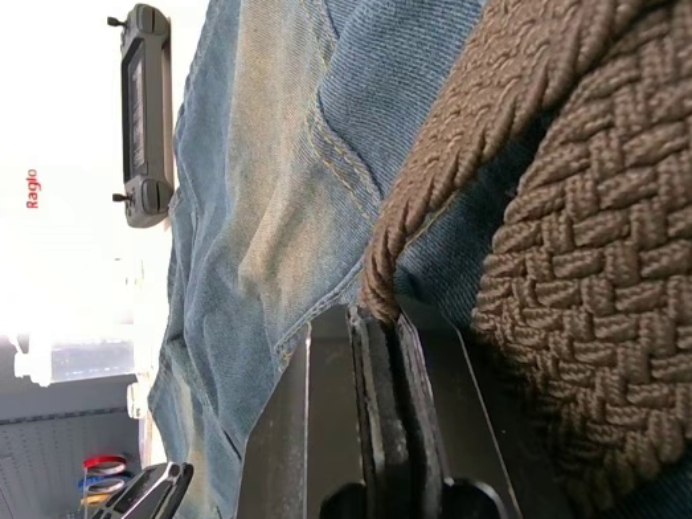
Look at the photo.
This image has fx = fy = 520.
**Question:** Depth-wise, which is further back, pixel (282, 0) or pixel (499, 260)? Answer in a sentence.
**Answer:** Between pixel (282, 0) and pixel (499, 260), the one lying at greater depth is pixel (282, 0).

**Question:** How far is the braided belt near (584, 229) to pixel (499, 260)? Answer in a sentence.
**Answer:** The vector from the braided belt near (584, 229) to pixel (499, 260) has a length of 0.013 metres.

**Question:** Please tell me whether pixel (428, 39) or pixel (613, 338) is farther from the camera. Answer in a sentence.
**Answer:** Out of pixel (428, 39) and pixel (613, 338), the one further from the camera is pixel (428, 39).

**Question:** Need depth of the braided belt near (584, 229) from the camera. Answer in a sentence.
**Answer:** From the look of it, the braided belt near (584, 229) is 0.063 metres from the camera.

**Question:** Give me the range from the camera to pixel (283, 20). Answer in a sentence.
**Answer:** Pixel (283, 20) lies at roughly 0.191 metres from the camera.

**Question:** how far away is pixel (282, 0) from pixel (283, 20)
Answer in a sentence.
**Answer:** From pixel (283, 20) to pixel (282, 0) it is 0.007 metres.

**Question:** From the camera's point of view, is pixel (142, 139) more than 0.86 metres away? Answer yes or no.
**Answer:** No

